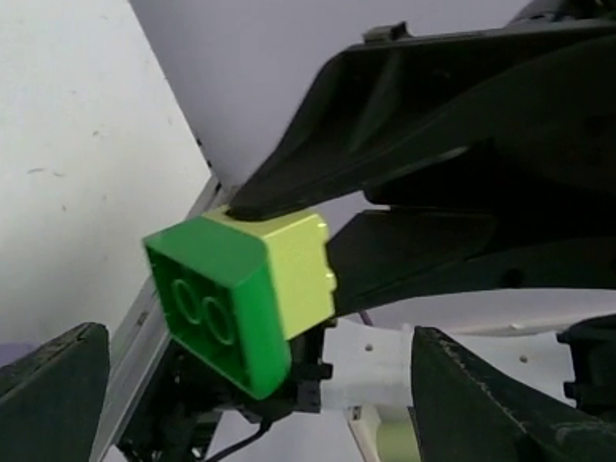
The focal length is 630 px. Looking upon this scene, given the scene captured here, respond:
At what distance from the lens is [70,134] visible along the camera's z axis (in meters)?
0.495

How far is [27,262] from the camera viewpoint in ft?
1.401

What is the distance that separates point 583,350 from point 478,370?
421 mm

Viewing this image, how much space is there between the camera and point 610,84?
6.80 inches

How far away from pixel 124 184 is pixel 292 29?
9.91 inches

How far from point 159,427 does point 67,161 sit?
235 mm

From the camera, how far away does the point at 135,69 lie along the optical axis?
0.601m

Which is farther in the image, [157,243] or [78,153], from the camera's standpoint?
[78,153]

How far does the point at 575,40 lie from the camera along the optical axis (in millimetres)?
177

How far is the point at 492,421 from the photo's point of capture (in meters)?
0.090

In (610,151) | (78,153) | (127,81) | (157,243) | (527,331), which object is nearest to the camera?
(157,243)

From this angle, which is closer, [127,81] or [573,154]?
[573,154]

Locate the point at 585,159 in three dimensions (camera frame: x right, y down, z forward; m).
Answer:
(0.085, -0.022, 0.197)

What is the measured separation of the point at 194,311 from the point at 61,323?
32.9 cm

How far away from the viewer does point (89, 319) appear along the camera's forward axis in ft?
1.566

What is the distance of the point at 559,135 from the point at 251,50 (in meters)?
0.532

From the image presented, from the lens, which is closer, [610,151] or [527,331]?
[610,151]

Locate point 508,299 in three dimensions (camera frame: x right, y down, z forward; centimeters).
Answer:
(25.7, 8.8, 80.9)

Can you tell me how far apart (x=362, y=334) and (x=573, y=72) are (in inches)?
14.07

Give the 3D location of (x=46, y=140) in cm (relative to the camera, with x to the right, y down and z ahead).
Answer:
(-19.9, -6.9, 46.9)

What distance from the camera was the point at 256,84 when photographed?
70.6 centimetres

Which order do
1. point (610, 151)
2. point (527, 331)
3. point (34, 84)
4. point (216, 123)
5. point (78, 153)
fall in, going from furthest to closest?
point (527, 331) > point (216, 123) > point (78, 153) > point (34, 84) > point (610, 151)

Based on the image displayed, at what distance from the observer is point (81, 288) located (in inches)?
18.65
